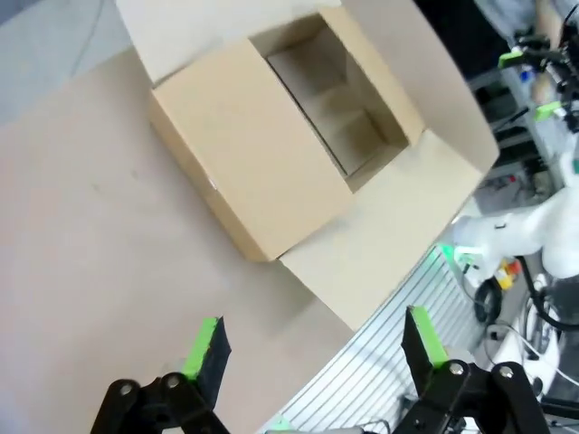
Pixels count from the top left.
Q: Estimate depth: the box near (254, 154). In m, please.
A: 0.354 m.
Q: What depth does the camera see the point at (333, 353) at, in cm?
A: Maybe 51.0 cm.
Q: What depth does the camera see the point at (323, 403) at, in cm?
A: I'd estimate 64.3 cm.
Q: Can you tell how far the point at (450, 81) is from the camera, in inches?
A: I'd estimate 28.6 in.
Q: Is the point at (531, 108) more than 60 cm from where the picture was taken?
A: yes
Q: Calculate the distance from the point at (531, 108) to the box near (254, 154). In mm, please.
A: 1602 mm
